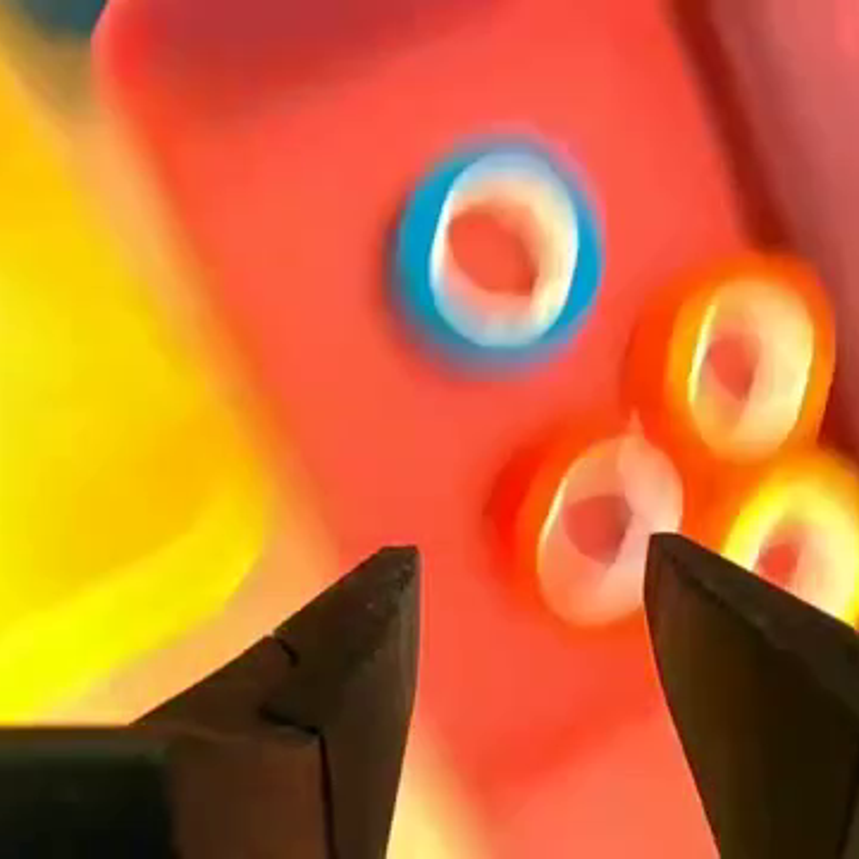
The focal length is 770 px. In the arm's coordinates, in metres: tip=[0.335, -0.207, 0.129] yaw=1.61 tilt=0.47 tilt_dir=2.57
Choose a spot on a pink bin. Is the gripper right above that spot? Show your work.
Pink bin: pixel (287, 165)
Going straight down, the gripper lands at: (374, 502)
Error right in the picture ≈ -0.027 m
Error up in the picture ≈ 0.098 m
Picture right, in the arm's axes = (cos(yaw), sin(yaw)) = (cos(1.61), sin(1.61)) = (-0.039, 0.999)
Picture up, in the arm's axes = (-sin(yaw), cos(yaw)) = (-0.999, -0.039)
Move = error right × picture right + error up × picture up = -0.027 × (-0.039, 0.999) + 0.098 × (-0.999, -0.039) = (-0.097, -0.031) m
New position = tip + move = (0.335, -0.207) + (-0.097, -0.031) = (0.238, -0.238) m
Distance to move = √((-0.097)² + (-0.031)²) = 0.102 m
Lined up (within 0.02 m)? 0.102 ≥ 0.02, so no
